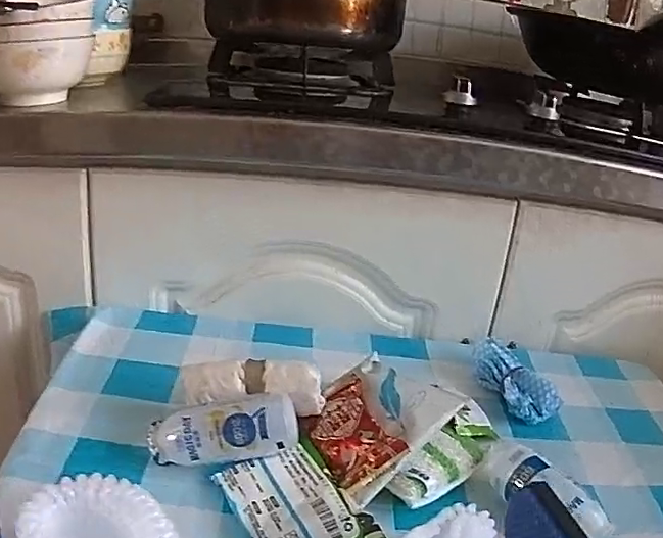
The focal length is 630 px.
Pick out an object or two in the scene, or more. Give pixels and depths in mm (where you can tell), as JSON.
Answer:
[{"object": "blue crumpled net", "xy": [516, 380]}, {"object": "green-white packet", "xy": [439, 449], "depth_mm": 432}, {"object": "rolled white wad", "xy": [250, 380], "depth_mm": 425}, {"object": "red sachet", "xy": [358, 434], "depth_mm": 404}, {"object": "steel counter", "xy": [261, 153], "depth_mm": 535}, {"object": "wok", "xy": [618, 51], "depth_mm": 688}]

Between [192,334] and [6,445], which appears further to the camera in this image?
[6,445]

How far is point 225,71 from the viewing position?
0.774m

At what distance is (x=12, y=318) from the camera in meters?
0.606

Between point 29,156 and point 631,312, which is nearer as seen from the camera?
point 29,156

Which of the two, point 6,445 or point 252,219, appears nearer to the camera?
point 252,219

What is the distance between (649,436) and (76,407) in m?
0.507

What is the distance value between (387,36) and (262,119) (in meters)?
0.283

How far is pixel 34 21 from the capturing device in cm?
50.1

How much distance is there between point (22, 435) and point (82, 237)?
0.230 meters

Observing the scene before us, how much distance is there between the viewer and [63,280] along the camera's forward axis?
1.947 ft

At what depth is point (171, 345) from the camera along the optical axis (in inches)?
21.96

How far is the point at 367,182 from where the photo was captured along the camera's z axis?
22.70 inches

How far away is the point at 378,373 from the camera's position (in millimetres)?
457

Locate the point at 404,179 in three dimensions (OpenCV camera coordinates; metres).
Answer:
(0.068, -0.083, 0.576)

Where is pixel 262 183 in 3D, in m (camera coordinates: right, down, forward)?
(-0.063, -0.079, 0.571)

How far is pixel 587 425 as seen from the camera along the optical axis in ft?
1.732

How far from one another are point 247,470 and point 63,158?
1.125 ft
